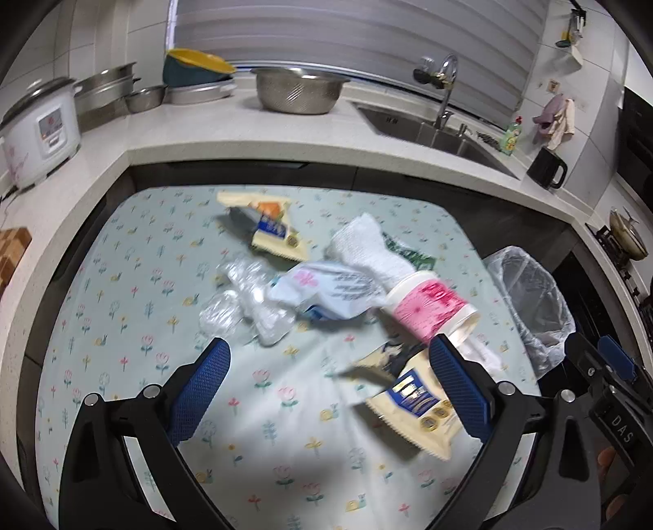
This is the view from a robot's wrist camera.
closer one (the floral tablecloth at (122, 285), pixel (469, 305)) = pixel (469, 305)
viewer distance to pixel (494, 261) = 38 cm
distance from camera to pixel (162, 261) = 29 cm
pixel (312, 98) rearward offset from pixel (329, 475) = 36 cm
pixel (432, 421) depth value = 18 cm
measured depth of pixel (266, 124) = 48 cm
